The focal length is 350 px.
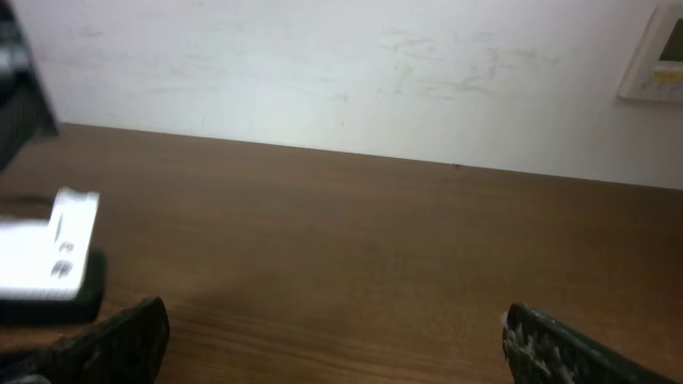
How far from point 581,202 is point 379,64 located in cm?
37.6

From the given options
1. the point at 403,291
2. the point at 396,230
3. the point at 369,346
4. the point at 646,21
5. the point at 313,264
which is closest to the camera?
the point at 369,346

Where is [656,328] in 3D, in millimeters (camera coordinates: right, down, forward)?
(294, 126, 317)

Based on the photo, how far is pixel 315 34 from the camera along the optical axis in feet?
1.796

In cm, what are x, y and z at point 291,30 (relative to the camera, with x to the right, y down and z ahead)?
(-7.4, -25.7, 55.0)

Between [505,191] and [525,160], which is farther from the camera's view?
[525,160]

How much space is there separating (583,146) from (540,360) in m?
0.618

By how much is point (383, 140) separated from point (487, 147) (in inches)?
6.98

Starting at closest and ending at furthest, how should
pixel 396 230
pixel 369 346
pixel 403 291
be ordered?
pixel 369 346
pixel 403 291
pixel 396 230

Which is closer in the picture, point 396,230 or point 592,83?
point 396,230

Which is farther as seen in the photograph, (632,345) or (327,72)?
(327,72)

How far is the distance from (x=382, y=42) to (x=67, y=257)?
495 millimetres

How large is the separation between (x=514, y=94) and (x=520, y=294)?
34.2 centimetres

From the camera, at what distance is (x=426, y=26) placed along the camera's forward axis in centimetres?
51.9

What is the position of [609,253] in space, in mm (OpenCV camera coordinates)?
(327, 74, 413)

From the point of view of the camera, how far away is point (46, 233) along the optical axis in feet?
0.607

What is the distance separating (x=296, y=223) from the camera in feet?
1.421

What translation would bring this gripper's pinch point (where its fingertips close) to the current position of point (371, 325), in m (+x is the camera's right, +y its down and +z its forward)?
(0.029, 0.083, 0.209)

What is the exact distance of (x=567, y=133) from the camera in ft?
1.848

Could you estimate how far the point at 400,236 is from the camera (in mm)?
420

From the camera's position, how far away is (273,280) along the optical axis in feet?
1.133

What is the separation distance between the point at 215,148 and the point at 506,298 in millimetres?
509

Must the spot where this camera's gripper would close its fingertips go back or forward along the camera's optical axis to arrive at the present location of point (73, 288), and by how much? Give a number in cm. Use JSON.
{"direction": "forward", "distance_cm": 7.8}

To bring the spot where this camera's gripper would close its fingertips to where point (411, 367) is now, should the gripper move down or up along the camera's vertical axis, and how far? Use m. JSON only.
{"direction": "down", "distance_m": 0.103}

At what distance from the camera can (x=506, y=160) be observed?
1.965ft

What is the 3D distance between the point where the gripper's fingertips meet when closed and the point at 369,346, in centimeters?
21.3

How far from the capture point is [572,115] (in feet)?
1.801
